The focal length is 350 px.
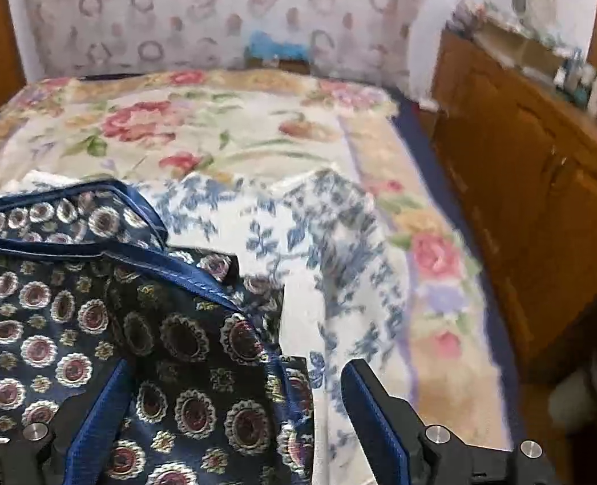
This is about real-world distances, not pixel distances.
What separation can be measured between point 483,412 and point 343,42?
175.4cm

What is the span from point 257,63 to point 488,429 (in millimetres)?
1673

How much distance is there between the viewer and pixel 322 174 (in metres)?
0.714

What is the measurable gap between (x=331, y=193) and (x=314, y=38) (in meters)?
1.377

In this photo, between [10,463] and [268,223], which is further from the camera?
[268,223]

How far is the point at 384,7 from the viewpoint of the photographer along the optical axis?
1.474 meters

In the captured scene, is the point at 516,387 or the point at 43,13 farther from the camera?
the point at 43,13

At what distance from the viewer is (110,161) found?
2.357 feet

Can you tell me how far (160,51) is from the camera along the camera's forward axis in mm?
1627

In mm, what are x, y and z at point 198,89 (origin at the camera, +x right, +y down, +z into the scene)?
(-309, -511, 1054)

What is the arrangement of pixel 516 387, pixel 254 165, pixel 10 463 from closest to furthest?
pixel 10 463 < pixel 516 387 < pixel 254 165

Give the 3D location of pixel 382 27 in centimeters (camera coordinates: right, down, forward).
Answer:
(47.9, -111.2, 155.1)

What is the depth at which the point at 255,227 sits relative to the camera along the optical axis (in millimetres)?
212

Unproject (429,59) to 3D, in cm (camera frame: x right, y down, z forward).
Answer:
(76.8, -101.4, 168.5)

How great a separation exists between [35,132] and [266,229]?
1.043 meters

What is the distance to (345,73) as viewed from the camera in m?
1.728

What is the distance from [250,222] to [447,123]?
1.774 metres

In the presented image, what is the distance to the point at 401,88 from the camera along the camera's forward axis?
5.863 feet

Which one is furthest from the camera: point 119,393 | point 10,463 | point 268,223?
point 268,223

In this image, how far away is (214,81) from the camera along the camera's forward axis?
1095 mm

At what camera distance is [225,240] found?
0.663ft

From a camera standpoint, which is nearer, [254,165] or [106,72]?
[254,165]

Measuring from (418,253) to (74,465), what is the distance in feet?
2.013
